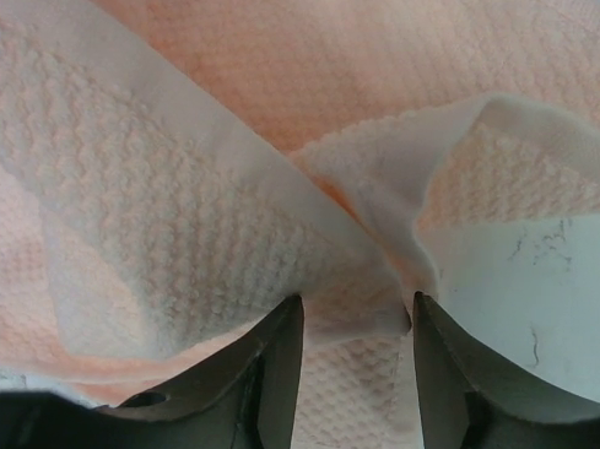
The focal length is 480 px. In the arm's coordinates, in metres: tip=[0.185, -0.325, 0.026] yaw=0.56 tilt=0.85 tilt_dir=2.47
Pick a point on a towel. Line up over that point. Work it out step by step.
Towel: pixel (211, 136)
Where the gripper would land: (360, 306)
Gap right in the image ≈ -0.031 m
Gap up in the image ≈ 0.052 m
Image right, in the arm's axes = (cos(yaw), sin(yaw)) = (cos(0.56), sin(0.56)) = (0.847, 0.531)
Image up, in the arm's axes = (-sin(yaw), cos(yaw)) = (-0.531, 0.847)
Move = gap right × image right + gap up × image up = -0.031 × (0.847, 0.531) + 0.052 × (-0.531, 0.847) = (-0.054, 0.028) m
New position = tip + move = (0.185, -0.325) + (-0.054, 0.028) = (0.131, -0.297) m
Distance to move = √((-0.054)² + 0.028²) = 0.061 m
Lined up before the move (within 0.02 m)? 0.061 ≥ 0.02, so no
